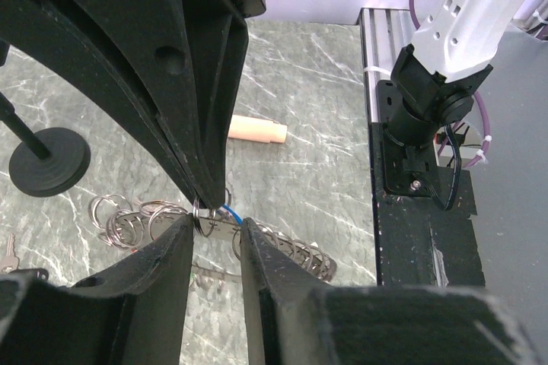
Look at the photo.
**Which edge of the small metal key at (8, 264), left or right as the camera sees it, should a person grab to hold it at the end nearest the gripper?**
right

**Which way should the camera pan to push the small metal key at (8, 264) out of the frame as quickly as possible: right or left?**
right

